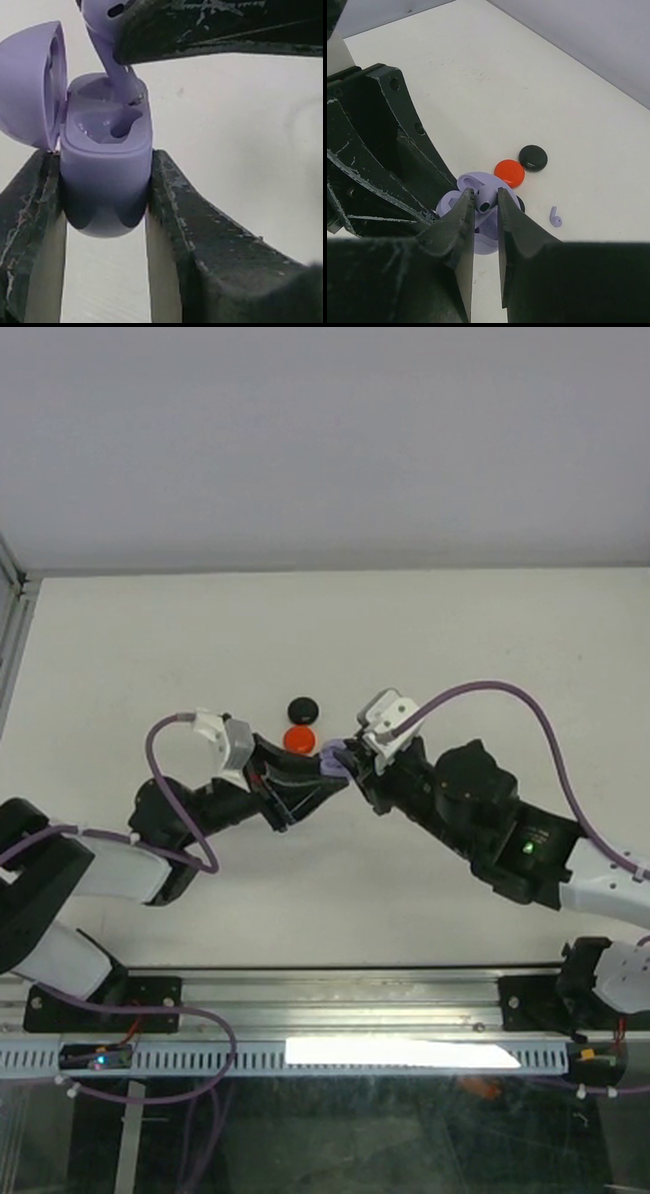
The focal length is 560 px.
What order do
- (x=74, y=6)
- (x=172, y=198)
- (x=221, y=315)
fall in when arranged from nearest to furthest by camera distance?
(x=221, y=315)
(x=172, y=198)
(x=74, y=6)

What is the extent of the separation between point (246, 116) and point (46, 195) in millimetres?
457

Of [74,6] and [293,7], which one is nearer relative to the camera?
[293,7]

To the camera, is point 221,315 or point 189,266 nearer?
point 221,315

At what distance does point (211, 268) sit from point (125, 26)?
0.185 ft

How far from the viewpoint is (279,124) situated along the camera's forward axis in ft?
1.823

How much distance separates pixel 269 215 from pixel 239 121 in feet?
0.387

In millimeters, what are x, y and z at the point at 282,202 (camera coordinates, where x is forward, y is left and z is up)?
(468, -96, -32)

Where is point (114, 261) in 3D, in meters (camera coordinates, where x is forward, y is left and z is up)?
(0.374, 0.031, -0.064)

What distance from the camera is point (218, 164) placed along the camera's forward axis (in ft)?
1.576

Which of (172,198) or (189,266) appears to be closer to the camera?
(189,266)

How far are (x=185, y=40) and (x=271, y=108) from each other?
0.465 m

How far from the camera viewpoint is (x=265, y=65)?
2.091ft

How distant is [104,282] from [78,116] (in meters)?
0.254

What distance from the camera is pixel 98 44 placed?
12.0 cm

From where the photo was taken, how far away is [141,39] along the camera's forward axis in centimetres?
11.4

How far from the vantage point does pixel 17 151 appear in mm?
422

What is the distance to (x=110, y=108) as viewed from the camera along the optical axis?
123 millimetres

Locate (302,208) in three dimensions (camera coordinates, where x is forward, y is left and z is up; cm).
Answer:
(46.9, -11.2, -3.6)

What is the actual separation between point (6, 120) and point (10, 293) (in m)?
0.056

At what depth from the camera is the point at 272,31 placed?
12.8cm

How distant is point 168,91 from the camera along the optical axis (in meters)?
0.544

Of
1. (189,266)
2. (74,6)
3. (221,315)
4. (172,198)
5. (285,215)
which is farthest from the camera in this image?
(74,6)
